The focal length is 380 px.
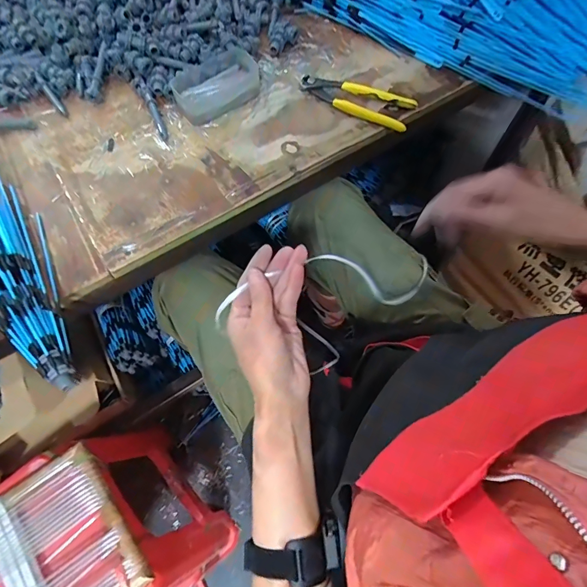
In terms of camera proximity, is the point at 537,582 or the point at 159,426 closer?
the point at 537,582

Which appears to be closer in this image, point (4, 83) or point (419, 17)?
point (4, 83)

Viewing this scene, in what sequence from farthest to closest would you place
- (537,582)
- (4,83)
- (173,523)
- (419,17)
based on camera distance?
1. (173,523)
2. (419,17)
3. (4,83)
4. (537,582)

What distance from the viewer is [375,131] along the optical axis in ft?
1.742

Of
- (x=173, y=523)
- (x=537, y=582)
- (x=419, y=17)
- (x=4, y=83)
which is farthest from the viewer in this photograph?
(x=173, y=523)

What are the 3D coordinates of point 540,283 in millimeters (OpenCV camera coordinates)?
(531, -22, 812)

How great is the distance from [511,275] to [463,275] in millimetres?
131

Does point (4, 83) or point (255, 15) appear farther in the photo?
point (255, 15)

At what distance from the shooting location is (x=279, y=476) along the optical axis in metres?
0.314

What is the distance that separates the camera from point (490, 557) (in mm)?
161

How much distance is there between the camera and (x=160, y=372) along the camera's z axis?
3.622 feet

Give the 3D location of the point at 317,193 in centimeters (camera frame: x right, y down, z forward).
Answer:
(3.5, -14.2, 54.0)

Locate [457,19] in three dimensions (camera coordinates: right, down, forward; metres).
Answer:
(0.271, -0.451, 0.624)

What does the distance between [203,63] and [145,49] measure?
0.087 metres

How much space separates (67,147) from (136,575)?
60.7 cm

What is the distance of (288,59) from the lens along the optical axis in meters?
0.612

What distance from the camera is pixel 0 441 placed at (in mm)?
821

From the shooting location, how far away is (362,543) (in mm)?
237

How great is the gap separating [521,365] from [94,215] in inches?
18.77

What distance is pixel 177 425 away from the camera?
1103 millimetres

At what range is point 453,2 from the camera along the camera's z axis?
2.058 feet

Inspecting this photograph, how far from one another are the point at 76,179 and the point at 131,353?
518 mm

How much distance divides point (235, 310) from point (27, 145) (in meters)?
0.413
